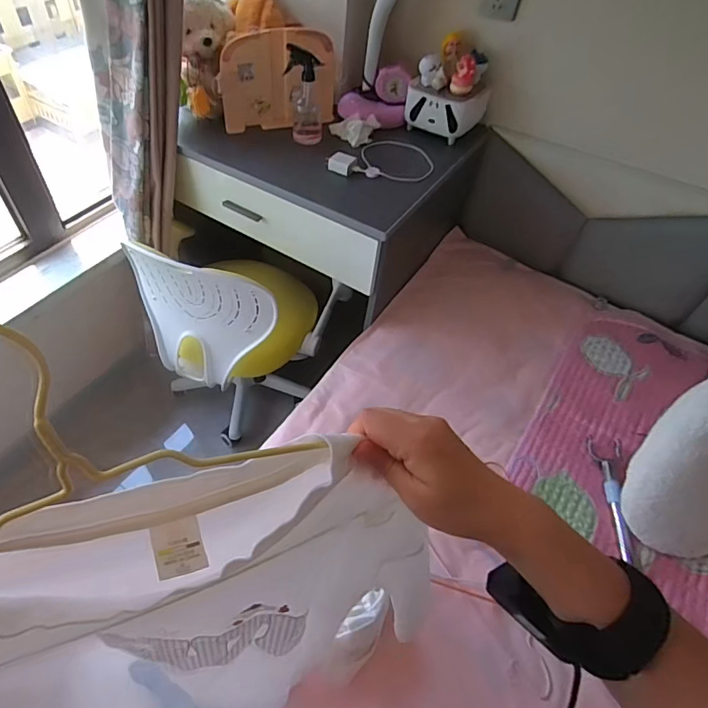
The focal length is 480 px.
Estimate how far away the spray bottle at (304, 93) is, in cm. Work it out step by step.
Endpoints: (301, 47), (304, 145)
Real span ≈ 22.9 cm
Span in pixels = √((304 - 301)² + (145 - 47)²) = 98 px
Distance = focal length × real span / span in pixels = 480 × 22.9 / 98 = 112.2 cm
